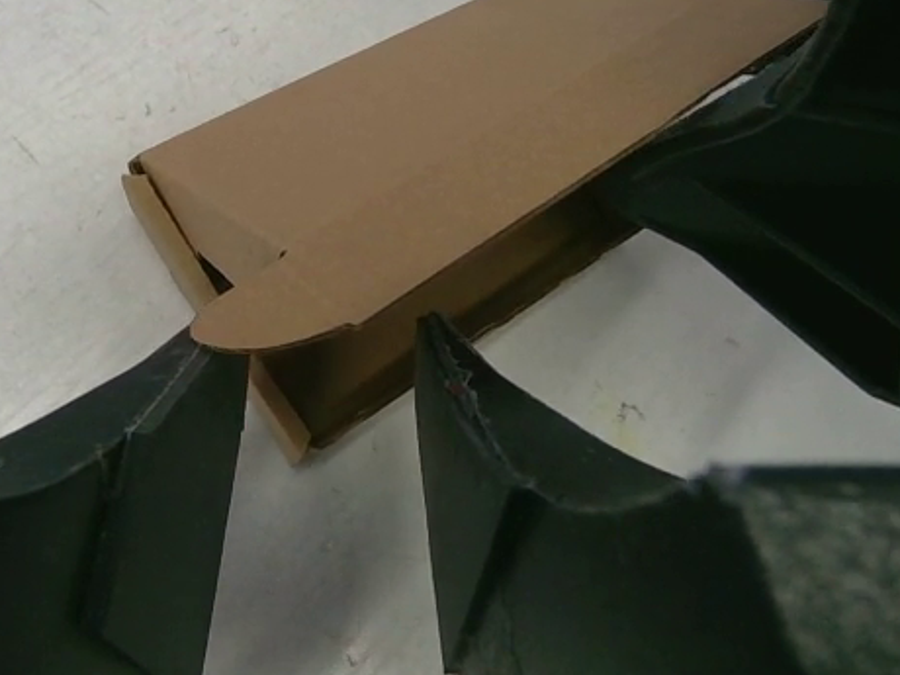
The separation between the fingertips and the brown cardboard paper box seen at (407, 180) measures 3 cm.
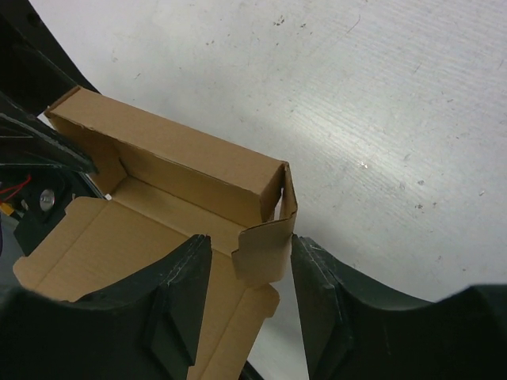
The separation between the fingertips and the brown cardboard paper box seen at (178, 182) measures 7 cm.
